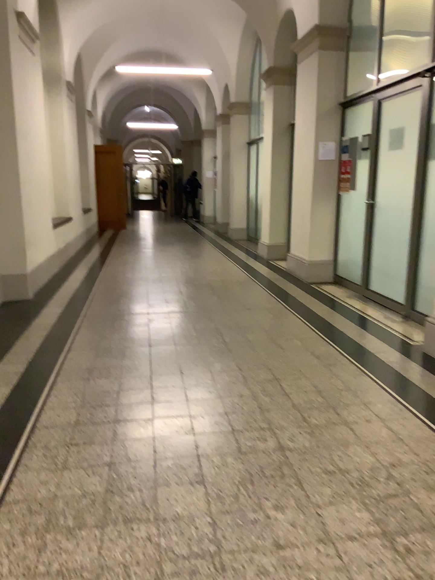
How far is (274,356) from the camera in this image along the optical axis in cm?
354

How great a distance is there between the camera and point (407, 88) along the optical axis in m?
4.41

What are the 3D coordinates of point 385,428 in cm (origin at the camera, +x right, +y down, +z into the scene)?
(87, 74, 247)

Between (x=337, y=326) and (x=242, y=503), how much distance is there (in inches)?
102

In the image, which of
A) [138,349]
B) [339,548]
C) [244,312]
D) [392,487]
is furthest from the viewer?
[244,312]

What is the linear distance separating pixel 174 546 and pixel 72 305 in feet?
11.7

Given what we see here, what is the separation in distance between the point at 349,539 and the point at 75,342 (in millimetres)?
2698

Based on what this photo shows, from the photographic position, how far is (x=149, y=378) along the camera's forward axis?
312 centimetres

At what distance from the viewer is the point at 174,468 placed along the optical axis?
2115 mm

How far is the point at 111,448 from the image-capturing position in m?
2.27

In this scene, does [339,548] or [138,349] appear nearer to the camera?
[339,548]

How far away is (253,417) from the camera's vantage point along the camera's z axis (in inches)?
102

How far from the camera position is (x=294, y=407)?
2705 mm

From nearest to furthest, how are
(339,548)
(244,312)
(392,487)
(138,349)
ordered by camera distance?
1. (339,548)
2. (392,487)
3. (138,349)
4. (244,312)

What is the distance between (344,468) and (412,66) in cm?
360

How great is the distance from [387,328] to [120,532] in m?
3.11

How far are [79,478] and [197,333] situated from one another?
6.91 feet

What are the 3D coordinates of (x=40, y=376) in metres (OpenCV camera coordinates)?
(-1.16, 0.61, 3.16)

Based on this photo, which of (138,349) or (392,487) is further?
(138,349)

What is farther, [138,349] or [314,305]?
[314,305]

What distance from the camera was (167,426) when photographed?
8.19 feet

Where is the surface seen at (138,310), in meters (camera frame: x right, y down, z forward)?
(-0.77, 0.26, 4.72)

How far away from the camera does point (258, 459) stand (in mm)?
2189
